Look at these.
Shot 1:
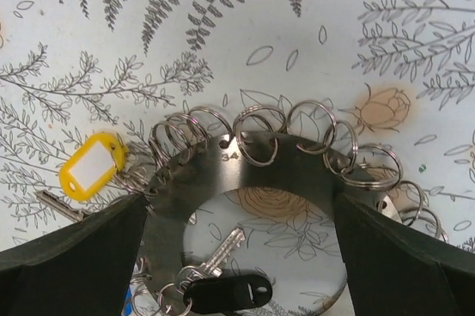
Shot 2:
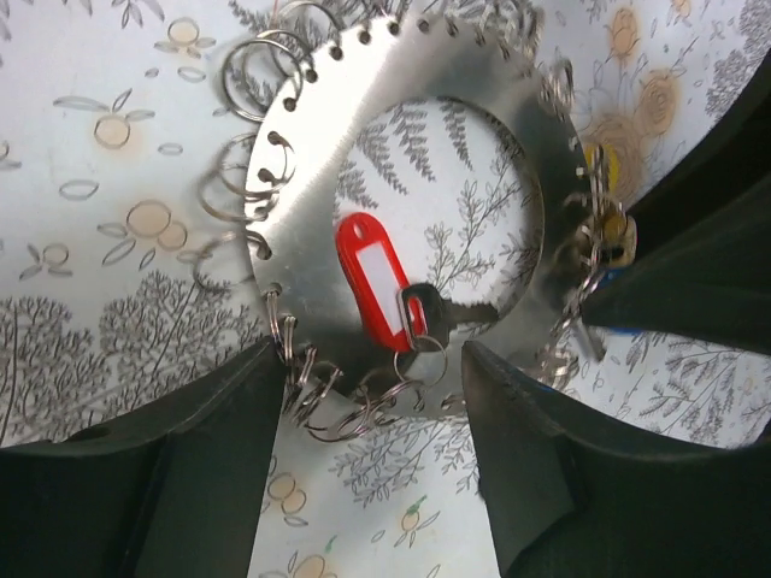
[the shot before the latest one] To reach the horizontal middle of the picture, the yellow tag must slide right.
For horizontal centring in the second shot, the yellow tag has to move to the left.
